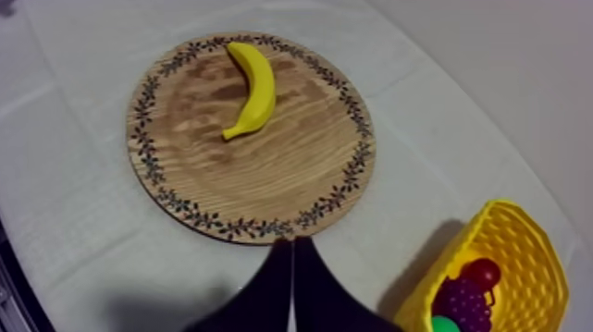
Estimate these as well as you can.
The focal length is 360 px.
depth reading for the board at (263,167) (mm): 403
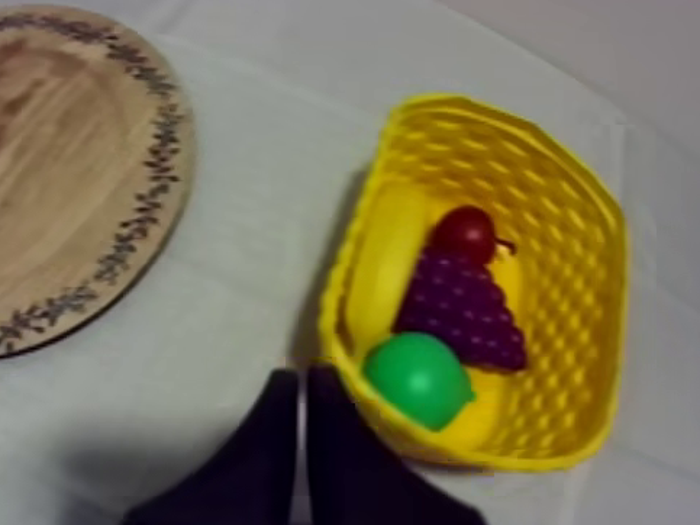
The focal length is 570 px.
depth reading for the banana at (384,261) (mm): 333
